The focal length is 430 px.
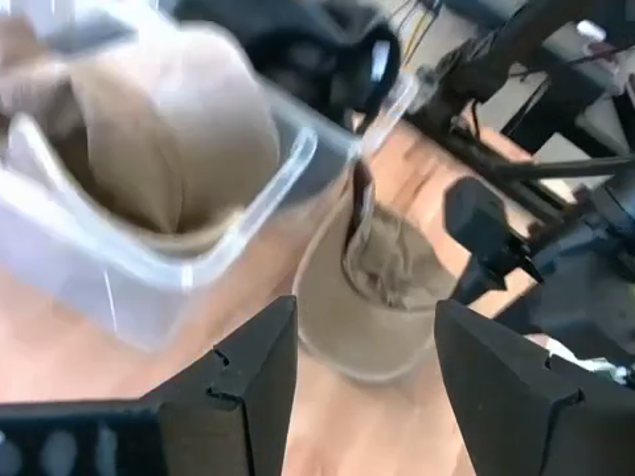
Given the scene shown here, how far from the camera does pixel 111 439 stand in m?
0.036

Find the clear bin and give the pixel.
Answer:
[105, 226]

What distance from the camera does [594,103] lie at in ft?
3.420

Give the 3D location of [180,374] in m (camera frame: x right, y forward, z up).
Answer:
(-0.021, 0.067, -0.021)

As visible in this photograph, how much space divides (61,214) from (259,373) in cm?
20.3

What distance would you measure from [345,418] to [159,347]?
16.2 centimetres

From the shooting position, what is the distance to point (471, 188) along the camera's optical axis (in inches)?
11.24

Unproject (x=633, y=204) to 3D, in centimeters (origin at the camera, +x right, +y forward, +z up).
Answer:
(18.8, 24.7, 2.0)

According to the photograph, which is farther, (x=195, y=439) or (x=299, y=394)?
(x=299, y=394)

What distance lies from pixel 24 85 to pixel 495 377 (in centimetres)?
29.1

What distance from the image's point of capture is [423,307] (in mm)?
453

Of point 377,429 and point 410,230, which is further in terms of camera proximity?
point 410,230

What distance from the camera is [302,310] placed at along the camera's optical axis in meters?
0.401

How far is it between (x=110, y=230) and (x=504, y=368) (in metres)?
0.206

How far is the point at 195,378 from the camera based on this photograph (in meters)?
0.065

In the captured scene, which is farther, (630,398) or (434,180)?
(434,180)

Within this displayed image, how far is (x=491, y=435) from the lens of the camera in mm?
77

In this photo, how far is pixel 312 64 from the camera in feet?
1.457
